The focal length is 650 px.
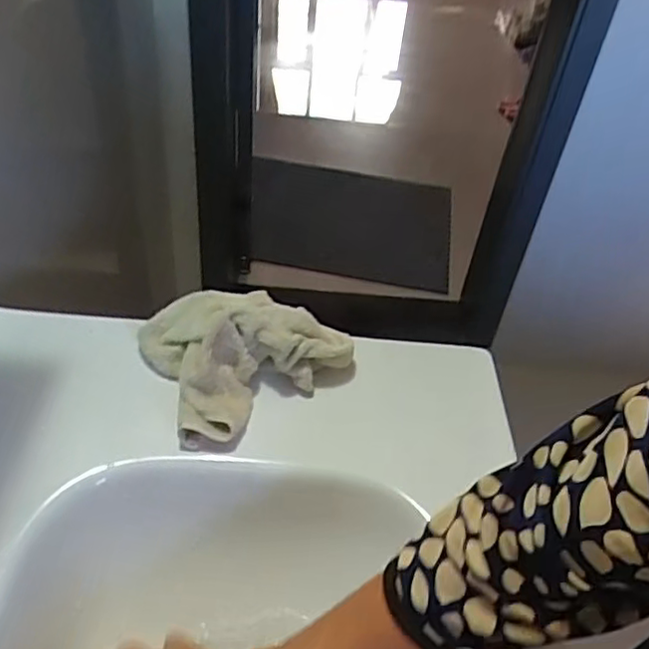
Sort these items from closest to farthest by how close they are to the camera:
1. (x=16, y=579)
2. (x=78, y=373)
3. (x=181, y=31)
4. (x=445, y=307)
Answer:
1. (x=16, y=579)
2. (x=78, y=373)
3. (x=181, y=31)
4. (x=445, y=307)

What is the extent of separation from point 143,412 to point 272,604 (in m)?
0.190

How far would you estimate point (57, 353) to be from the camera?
55.4 cm

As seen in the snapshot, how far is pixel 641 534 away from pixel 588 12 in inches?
45.30

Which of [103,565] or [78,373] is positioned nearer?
[103,565]

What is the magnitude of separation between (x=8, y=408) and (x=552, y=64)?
1171mm

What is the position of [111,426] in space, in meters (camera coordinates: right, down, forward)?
(-0.186, 0.089, 0.567)

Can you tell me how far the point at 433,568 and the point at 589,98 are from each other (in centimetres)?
118.5

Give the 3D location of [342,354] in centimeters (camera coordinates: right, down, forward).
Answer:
(1.5, 2.5, 53.6)

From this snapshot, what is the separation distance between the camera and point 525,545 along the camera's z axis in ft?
1.068

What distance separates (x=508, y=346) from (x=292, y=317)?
116.0 cm

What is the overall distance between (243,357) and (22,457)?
231 millimetres

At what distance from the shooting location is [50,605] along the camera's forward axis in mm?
457

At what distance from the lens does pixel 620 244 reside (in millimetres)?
1569

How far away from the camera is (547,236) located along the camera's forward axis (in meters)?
1.492

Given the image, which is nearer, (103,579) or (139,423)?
(103,579)

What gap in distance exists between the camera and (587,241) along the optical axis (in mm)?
1538

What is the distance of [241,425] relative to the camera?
496 mm

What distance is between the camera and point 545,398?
1.644m

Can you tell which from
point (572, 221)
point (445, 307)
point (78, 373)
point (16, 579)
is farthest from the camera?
point (445, 307)

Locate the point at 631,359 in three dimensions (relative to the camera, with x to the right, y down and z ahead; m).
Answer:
(0.801, 0.092, 1.687)

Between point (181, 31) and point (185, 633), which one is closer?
point (185, 633)

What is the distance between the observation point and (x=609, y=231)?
60.53 inches
